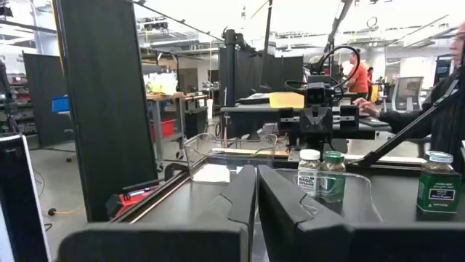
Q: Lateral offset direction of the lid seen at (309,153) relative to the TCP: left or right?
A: right
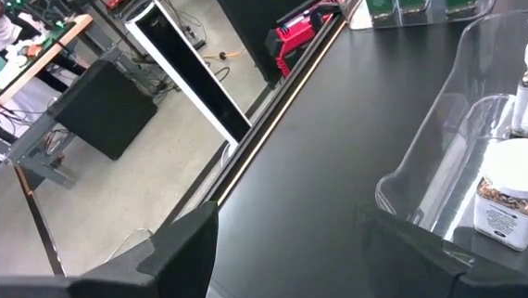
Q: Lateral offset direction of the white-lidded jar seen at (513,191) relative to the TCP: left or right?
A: right
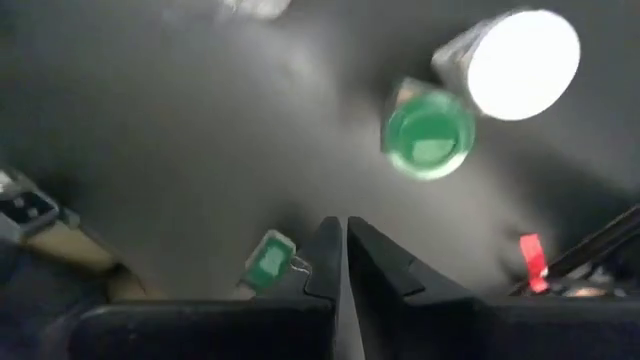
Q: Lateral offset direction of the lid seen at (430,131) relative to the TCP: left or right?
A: right
